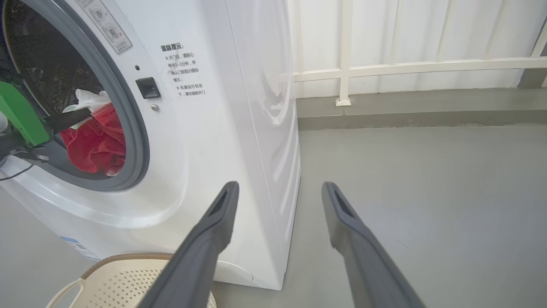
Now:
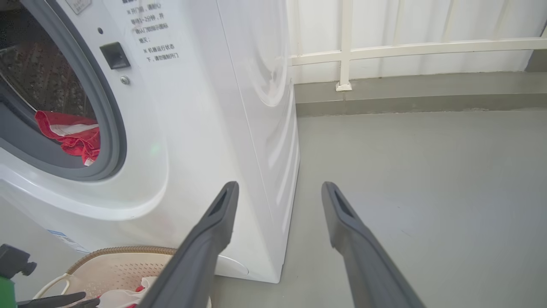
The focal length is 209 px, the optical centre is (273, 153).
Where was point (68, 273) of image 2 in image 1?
[82, 277]
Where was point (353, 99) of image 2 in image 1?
[352, 114]
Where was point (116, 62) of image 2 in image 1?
[149, 93]
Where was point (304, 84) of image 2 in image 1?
[305, 98]
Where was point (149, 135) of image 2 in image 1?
[171, 152]
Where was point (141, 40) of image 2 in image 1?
[175, 79]
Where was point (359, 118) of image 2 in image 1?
[358, 132]
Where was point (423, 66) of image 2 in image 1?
[419, 83]
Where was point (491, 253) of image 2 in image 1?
[483, 263]
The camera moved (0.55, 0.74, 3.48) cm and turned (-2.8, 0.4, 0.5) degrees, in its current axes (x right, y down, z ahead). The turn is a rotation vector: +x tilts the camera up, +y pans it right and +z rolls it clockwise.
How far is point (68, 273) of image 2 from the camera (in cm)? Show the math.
Same point in image 1: (82, 277)
Lens distortion: too large to triangulate
Estimated depth ≈ 36.0 cm
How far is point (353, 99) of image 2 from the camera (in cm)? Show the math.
Same point in image 1: (352, 114)
Lens distortion: small
Without the rotation = (352, 114) rotated by (2.8, -0.4, -0.5) degrees = (351, 103)
Parallax in y = 103 − 99 = 4 px, too small to triangulate
Estimated depth ≈ 79.3 cm
